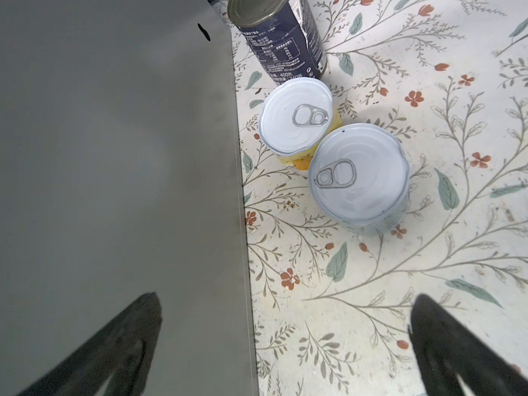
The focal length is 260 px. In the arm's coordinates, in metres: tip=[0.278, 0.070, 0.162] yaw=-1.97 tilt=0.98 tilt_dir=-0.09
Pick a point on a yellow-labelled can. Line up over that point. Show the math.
Yellow-labelled can: at (297, 118)
Going straight down, the gripper lands at: (356, 299)
Error right in the image ≈ -0.024 m
Error up in the image ≈ 0.142 m
Image right, in the arm's axes = (cos(yaw), sin(yaw)) = (cos(-1.97), sin(-1.97)) = (-0.389, -0.921)
Image up, in the arm's axes = (-sin(yaw), cos(yaw)) = (0.921, -0.389)
Move = error right * image right + error up * image up = -0.024 * (-0.389, -0.921) + 0.142 * (0.921, -0.389) = (0.140, -0.033) m
New position = tip + move = (0.278, 0.070) + (0.140, -0.033) = (0.418, 0.037) m
Distance to move = sqrt(0.140^2 + (-0.033)^2) = 0.144 m
Lined up already (within 0.02 m)? 0.144 >= 0.02, so no
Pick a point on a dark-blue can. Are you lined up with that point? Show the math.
Dark-blue can: at (280, 26)
Going straight down, the gripper lands at: (356, 299)
Error right in the image ≈ -0.024 m
Error up in the image ≈ 0.216 m
Image right, in the arm's axes = (cos(yaw), sin(yaw)) = (cos(-1.97), sin(-1.97)) = (-0.389, -0.921)
Image up, in the arm's axes = (-sin(yaw), cos(yaw)) = (0.921, -0.389)
Move = error right * image right + error up * image up = -0.024 * (-0.389, -0.921) + 0.216 * (0.921, -0.389) = (0.208, -0.062) m
New position = tip + move = (0.278, 0.070) + (0.208, -0.062) = (0.486, 0.008) m
Distance to move = sqrt(0.208^2 + (-0.062)^2) = 0.217 m
Lined up (within 0.02 m)? 0.217 >= 0.02, so no
